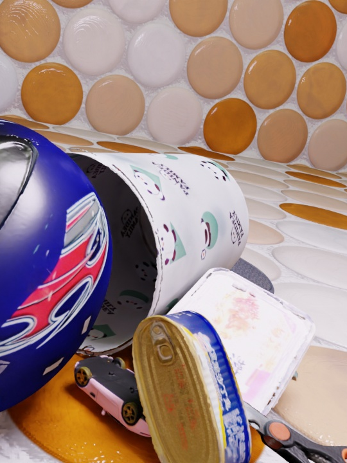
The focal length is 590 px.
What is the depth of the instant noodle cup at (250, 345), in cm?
62.2
